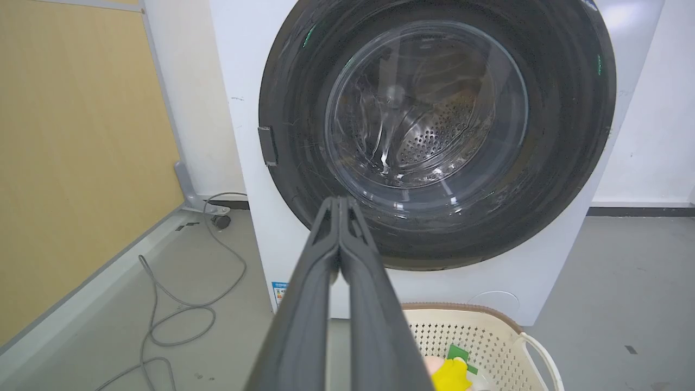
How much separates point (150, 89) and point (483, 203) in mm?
1050

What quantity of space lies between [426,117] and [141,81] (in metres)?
0.92

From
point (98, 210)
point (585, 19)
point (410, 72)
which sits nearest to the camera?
point (585, 19)

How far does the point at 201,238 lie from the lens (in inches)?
38.68

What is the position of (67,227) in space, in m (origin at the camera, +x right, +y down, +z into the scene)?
(-0.710, 0.099, 0.648)

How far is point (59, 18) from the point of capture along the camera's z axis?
590 millimetres

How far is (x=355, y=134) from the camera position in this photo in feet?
1.51

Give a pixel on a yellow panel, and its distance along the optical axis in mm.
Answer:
(81,163), 675 mm

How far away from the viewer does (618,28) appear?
315mm

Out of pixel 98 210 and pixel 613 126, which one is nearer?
pixel 613 126

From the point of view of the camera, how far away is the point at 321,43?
1.130ft

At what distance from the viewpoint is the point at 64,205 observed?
0.64m

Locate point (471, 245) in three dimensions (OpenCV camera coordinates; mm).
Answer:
(213, 96, 443)

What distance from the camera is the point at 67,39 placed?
0.61 metres

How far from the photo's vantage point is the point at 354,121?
1.466ft

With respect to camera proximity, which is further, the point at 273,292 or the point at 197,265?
the point at 197,265

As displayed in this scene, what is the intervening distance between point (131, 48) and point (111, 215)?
51.7cm

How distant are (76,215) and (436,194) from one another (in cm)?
89.4
